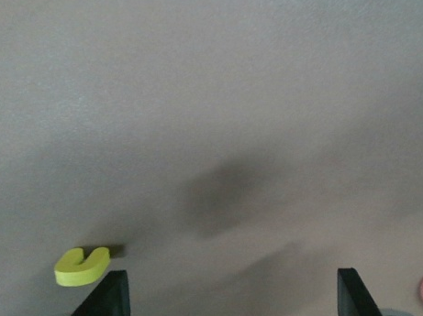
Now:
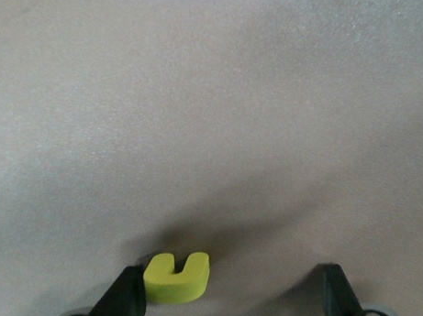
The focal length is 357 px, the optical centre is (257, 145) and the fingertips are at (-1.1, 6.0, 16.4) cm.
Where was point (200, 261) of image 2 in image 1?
[100, 255]
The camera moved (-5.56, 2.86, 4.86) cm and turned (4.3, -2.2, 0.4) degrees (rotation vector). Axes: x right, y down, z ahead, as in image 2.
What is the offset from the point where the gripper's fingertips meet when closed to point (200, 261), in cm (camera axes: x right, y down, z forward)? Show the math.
In image 1: (100, 255)
Lens distortion: small
Corrected for the turn = (100, 255) rotated by (-4.3, 2.2, -0.4) degrees = (113, 284)
Shift in x = 113 - 200 = -87 px
Pixels from centre = 113 - 257 = -144 px
Depth = (focal length * move right - pixels from centre * move ahead) / shift = (357 * (-5.56) - (-144) * 4.86) / (-87) = (-1984.92 - (-699.84)) / (-87) = -1285.08 / (-87) = 14.8 cm
Right of the camera = (x - centre x) * depth / focal length = (200 - 257) * 14.8 / 357 = -2.4 cm
Down from the camera = (y - centre y) * depth / focal length = (261 - 145) * 14.8 / 357 = 4.8 cm
Offset = (right, down, depth) - fingertips = (-2.4, 4.8, 14.8) - (-1.1, 6.0, 16.4) = (-1.3, -1.2, -1.6) cm
Would the fingertips close on that exact spot? maybe
